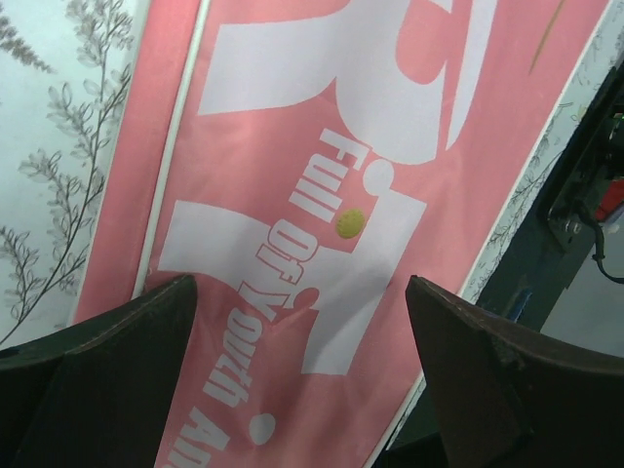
**Question:** What's the depth of the spot at <485, 260> in this frame in centimetres?
**Answer:** 27.0 centimeters

**Question:** Say whether the spot at <463, 320> sits closer to the lens than the spot at <73, 253> does.
**Answer:** yes

**Question:** what depth is the spot at <599, 74> at
Measure in centimetres.
**Answer:** 28.3 centimeters

**Question:** Looking at this photo, what's the depth of the spot at <578, 32> in centimetres?
**Answer:** 17.3 centimeters

**Question:** Depth estimate for the spot at <257, 340>, please. Measure in centimetres.
**Answer:** 15.4 centimeters

**Question:** What's the z-distance of the spot at <392, 221> from the camera in centimetres?
**Answer:** 16.0 centimeters

**Question:** The spot at <578, 32> from the spot at <73, 253>, distance in centimetres?
**Answer:** 23.2 centimeters

